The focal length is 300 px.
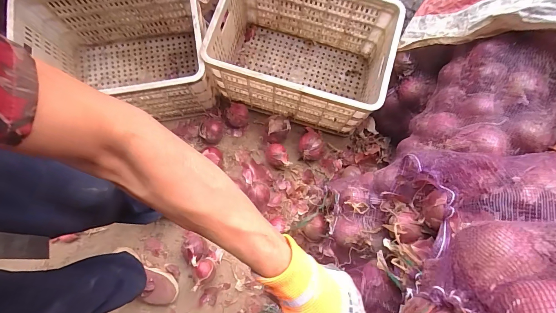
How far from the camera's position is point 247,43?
1.103 m

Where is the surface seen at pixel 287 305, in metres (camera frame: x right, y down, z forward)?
(0.008, 0.134, 0.265)

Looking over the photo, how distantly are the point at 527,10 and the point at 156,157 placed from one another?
0.763 metres

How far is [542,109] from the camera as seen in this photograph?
0.584 m

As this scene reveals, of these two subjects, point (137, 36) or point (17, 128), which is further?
point (137, 36)

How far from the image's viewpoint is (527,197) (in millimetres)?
445

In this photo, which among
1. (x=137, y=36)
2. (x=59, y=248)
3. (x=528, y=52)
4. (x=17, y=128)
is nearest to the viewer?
(x=17, y=128)

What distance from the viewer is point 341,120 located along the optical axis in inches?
37.12

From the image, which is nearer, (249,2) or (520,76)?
(520,76)

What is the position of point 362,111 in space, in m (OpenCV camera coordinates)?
(0.237, -0.125, 0.833)

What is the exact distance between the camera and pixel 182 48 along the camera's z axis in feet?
3.614

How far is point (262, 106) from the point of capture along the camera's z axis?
1029 millimetres

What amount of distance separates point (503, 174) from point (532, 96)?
0.198 meters

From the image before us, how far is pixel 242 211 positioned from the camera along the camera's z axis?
25.8cm

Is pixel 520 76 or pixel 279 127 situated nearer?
pixel 520 76

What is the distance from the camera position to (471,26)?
69.4 centimetres

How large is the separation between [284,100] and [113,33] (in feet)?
2.178

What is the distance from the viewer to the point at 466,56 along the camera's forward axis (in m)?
0.717

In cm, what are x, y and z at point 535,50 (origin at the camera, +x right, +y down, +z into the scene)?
(54.4, -22.4, 62.4)

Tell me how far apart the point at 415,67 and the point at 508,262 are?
0.697 m

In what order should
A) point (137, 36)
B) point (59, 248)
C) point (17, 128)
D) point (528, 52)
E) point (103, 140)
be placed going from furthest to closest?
point (137, 36), point (59, 248), point (528, 52), point (103, 140), point (17, 128)

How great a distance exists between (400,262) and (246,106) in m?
0.718

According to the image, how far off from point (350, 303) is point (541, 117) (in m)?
0.581
